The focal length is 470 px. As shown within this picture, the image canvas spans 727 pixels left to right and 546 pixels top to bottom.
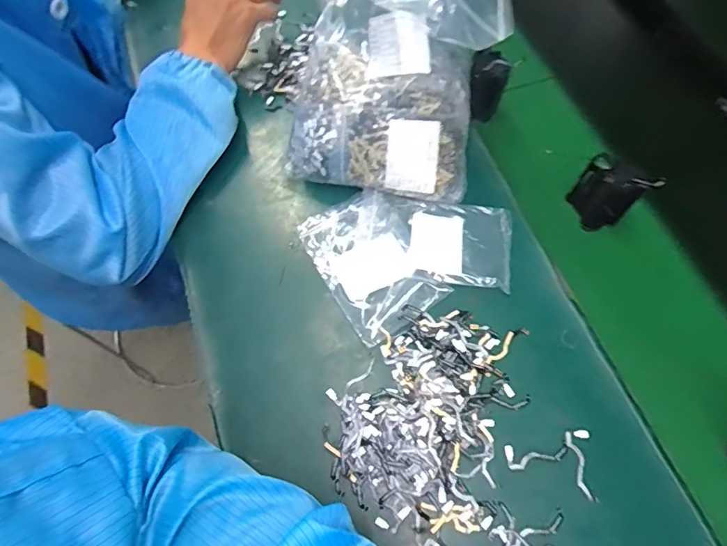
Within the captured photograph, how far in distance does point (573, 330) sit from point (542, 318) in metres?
0.028

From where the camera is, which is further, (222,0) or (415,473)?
(222,0)

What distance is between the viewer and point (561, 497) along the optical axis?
1.207 ft

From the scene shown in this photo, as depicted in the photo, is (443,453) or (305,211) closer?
(443,453)

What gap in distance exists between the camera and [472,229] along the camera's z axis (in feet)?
1.533

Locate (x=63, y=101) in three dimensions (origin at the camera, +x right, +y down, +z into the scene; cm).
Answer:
(-33.9, -19.4, 53.2)

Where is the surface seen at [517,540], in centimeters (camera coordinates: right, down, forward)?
(11.7, 20.2, 35.6)

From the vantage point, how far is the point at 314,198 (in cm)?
49.7

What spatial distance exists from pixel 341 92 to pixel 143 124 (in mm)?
196

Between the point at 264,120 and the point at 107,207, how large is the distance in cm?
20.0

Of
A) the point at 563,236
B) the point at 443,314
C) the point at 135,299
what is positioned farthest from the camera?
the point at 135,299

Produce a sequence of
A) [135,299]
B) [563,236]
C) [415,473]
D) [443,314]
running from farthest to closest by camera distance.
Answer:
1. [135,299]
2. [563,236]
3. [443,314]
4. [415,473]

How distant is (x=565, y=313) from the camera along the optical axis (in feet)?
1.401

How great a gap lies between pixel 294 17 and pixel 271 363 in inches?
17.85

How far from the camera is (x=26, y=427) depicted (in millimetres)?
305

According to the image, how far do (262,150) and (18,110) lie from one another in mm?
222

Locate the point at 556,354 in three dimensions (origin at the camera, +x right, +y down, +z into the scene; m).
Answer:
(0.171, 0.072, 0.416)

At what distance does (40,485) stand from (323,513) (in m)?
0.165

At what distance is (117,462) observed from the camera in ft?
1.002

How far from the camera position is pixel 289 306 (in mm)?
448

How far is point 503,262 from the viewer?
1.472ft

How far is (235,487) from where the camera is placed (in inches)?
12.43
